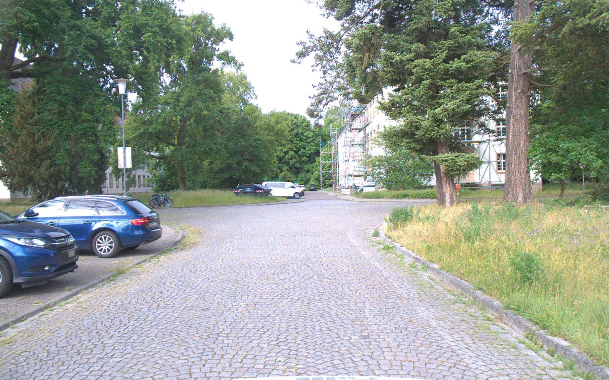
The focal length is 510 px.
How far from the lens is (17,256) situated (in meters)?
7.77

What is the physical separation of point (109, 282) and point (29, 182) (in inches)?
1761

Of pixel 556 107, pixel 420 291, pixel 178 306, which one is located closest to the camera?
pixel 178 306

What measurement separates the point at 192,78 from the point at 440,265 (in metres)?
57.4

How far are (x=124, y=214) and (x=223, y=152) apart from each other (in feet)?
174

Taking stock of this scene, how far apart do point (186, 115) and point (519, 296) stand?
184 ft

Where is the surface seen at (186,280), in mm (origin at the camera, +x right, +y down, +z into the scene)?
(-2104, 1532, 8757)

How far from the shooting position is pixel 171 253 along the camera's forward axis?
43.4ft

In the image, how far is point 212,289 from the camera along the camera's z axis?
7.77 m

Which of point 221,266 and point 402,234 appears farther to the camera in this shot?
point 402,234

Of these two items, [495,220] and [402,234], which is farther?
[402,234]

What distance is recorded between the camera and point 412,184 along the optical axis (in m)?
48.5

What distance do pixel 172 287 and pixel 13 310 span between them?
2200 millimetres

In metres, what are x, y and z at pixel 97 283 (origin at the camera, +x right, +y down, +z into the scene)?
(-3.83, 1.66, 9.24)

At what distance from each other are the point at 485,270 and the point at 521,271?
49.8 inches

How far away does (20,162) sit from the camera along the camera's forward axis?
4458 centimetres

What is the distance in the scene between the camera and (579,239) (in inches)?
337

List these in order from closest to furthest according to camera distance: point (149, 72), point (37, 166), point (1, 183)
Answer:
point (149, 72) → point (37, 166) → point (1, 183)

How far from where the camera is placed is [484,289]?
7132mm

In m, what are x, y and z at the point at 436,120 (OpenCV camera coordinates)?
(4.76, -2.38, 19.12)

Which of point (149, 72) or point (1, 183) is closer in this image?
point (149, 72)

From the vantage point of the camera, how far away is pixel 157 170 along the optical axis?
240 feet

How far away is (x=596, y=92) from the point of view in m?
20.8
